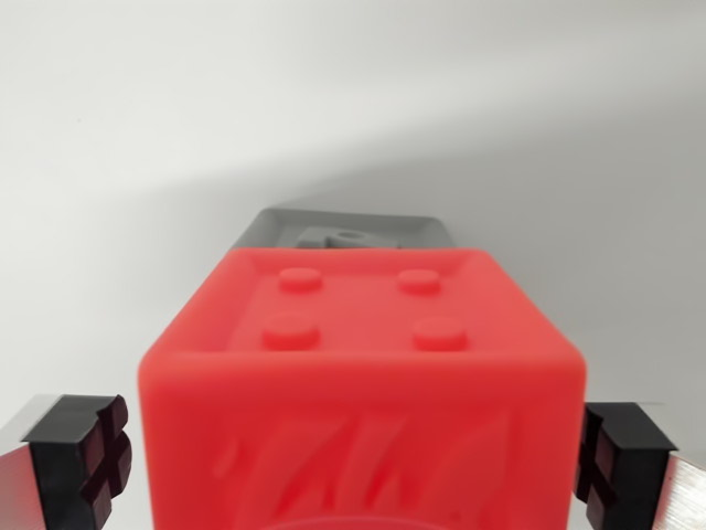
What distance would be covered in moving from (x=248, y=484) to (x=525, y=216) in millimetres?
125

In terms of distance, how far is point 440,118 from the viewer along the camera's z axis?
0.163 metres

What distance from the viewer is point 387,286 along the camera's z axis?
9.9cm

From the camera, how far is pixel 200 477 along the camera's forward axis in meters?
0.072

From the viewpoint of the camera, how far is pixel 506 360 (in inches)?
2.80

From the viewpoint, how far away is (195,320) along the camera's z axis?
80 millimetres

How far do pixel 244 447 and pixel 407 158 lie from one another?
0.113m

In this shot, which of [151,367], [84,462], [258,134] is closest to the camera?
[151,367]

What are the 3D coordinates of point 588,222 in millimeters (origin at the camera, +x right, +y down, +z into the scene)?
(69, -14, 172)

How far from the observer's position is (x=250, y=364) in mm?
70

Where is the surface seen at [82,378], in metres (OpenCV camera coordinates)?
(-0.092, 0.037, 0.186)

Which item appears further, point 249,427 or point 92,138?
point 92,138

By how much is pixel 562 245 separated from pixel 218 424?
0.134 m

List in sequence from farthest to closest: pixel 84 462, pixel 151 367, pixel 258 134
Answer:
1. pixel 258 134
2. pixel 84 462
3. pixel 151 367

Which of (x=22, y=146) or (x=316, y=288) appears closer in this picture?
(x=316, y=288)

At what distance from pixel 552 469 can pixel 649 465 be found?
0.028 meters

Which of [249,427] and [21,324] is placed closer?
[249,427]

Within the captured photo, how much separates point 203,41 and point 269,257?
0.280ft

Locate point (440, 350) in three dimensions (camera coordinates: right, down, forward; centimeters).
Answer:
(1.1, 1.1, 7.5)

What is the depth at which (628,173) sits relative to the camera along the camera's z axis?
16.7cm

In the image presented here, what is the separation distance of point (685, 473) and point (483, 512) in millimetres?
37

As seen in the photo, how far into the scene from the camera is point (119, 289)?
177 millimetres

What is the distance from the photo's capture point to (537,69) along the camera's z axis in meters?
0.159
